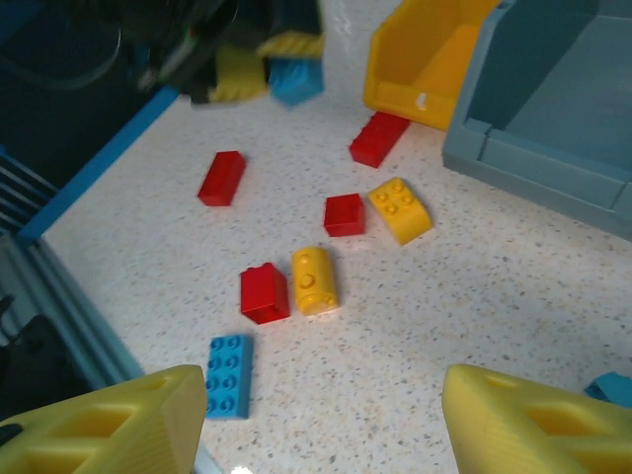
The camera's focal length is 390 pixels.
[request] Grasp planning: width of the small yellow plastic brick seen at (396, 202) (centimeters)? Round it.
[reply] 3 cm
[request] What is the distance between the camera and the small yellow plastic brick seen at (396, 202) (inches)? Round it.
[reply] 13 in
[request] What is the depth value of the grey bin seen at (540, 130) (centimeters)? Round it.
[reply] 33 cm
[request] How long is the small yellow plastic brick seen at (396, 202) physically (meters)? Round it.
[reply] 0.06 m
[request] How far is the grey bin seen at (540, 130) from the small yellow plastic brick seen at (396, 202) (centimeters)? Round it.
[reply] 14 cm
